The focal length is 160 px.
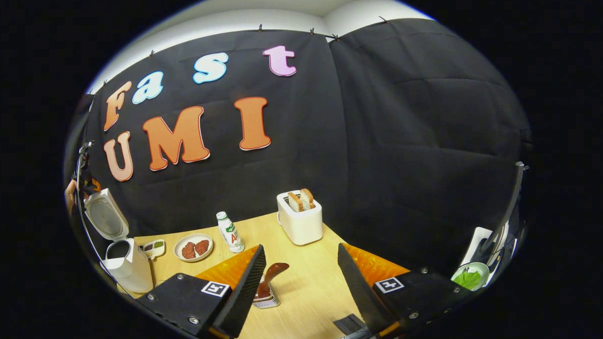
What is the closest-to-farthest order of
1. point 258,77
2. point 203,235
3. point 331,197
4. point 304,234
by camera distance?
point 304,234 < point 203,235 < point 258,77 < point 331,197

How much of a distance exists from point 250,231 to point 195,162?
0.47m

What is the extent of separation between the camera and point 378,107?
0.69m

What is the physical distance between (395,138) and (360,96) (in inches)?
13.15

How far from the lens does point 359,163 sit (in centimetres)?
88.2

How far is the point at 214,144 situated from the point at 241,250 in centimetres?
56.9

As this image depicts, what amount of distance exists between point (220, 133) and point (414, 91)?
3.075 ft

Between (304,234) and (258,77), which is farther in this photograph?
(258,77)

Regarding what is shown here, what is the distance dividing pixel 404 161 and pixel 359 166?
296 mm

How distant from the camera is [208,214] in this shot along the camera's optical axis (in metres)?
0.74

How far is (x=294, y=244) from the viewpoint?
537 millimetres

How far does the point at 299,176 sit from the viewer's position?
2.997 ft

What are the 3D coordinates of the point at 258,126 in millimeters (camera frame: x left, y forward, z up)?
(219, 770, 253)

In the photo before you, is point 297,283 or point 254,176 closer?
point 297,283

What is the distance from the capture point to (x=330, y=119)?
911mm

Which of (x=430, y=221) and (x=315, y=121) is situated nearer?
(x=430, y=221)

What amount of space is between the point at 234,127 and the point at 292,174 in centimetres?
42.7

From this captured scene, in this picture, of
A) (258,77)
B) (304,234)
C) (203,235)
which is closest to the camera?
(304,234)

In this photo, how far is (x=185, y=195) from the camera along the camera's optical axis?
679mm

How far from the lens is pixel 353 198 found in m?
0.96

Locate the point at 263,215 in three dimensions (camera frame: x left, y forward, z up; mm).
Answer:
(196, 785, -274)

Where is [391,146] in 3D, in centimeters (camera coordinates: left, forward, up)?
(-43.4, 67.8, 13.2)

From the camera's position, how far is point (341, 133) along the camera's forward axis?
3.154 feet
